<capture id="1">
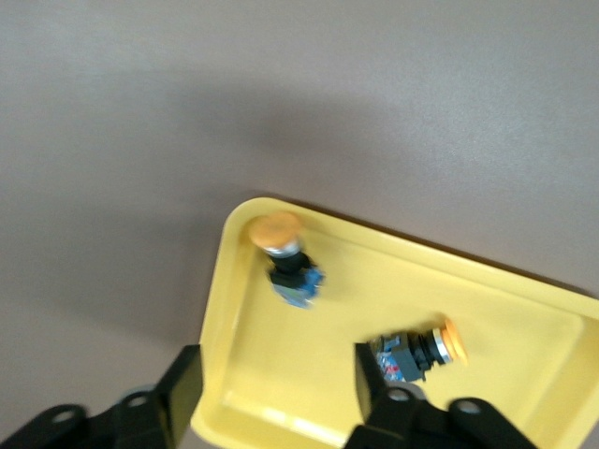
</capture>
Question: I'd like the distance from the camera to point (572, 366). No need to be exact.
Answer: 300 mm

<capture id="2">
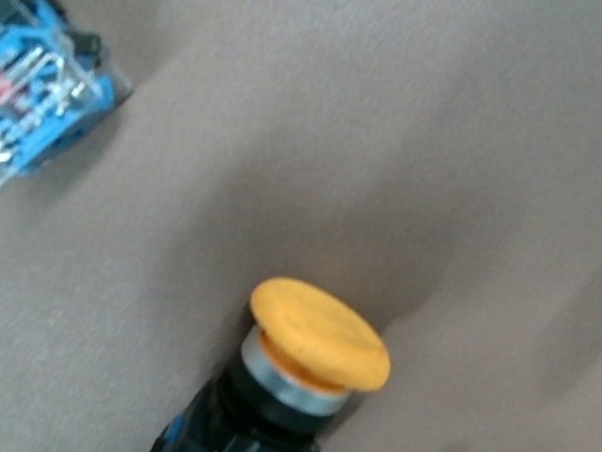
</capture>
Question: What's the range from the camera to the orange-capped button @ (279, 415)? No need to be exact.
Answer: 145 mm

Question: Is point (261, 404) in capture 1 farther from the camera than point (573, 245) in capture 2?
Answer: yes

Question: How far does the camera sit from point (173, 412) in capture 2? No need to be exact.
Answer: 179 mm

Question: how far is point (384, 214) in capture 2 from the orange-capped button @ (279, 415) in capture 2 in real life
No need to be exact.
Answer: 58 mm

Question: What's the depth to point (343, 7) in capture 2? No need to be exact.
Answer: 156 mm

